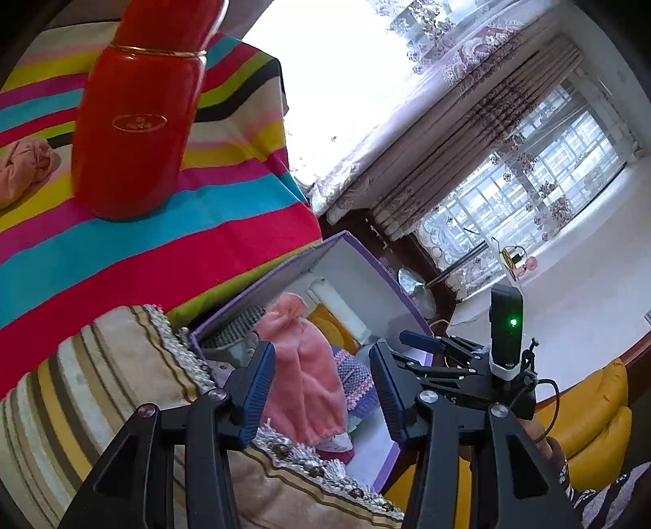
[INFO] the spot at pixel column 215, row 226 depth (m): 0.261
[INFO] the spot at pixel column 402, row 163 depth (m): 1.344
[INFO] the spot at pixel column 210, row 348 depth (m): 0.217
